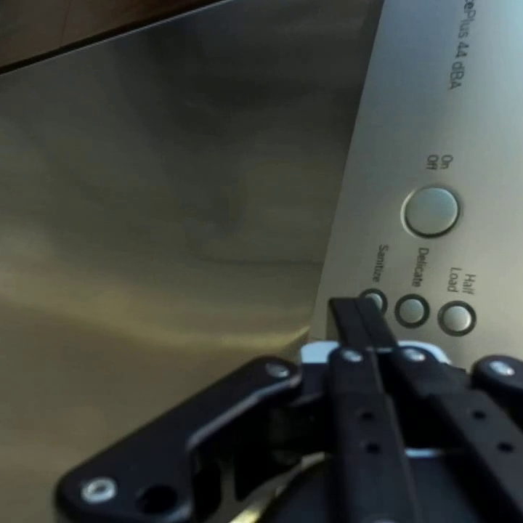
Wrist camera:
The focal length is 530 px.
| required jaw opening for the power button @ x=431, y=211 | 2.2 cm |
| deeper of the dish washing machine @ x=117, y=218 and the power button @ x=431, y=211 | the dish washing machine |
